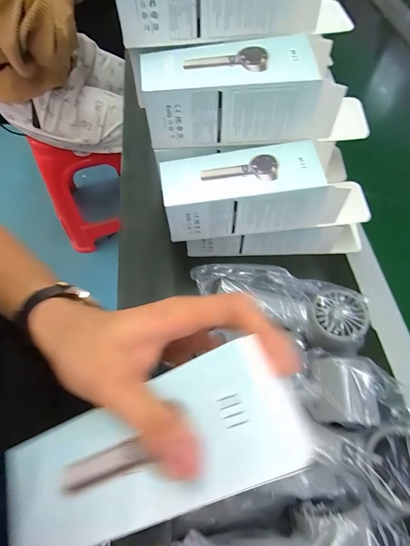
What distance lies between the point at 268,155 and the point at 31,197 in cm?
196.7

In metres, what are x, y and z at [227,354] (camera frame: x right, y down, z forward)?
(0.011, 0.040, 0.133)

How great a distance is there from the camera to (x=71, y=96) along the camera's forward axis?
81.3 cm

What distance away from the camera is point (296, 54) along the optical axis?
268 mm

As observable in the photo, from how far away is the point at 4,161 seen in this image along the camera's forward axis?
1.767 metres

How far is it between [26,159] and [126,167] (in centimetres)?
162.2

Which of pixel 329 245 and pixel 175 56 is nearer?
pixel 175 56

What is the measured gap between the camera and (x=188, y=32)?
27.5 centimetres

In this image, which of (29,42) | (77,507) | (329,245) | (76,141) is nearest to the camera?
(77,507)

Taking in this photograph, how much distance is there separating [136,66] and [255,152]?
0.137 meters

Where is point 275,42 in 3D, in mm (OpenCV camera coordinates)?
(67, -217, 275)

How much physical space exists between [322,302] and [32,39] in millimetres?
766

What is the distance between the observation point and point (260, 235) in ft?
1.074

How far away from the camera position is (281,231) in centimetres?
32.3

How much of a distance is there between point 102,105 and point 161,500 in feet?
3.174

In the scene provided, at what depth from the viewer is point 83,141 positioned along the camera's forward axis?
2.751 ft

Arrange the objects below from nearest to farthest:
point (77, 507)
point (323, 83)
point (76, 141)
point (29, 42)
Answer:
1. point (77, 507)
2. point (323, 83)
3. point (29, 42)
4. point (76, 141)

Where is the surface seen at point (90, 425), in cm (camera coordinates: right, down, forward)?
(-6.3, 8.4, 15.1)

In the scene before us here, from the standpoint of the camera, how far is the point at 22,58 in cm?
65.0

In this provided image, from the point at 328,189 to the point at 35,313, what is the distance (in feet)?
0.906

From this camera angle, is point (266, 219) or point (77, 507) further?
point (266, 219)

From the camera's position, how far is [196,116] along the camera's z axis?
0.276 metres
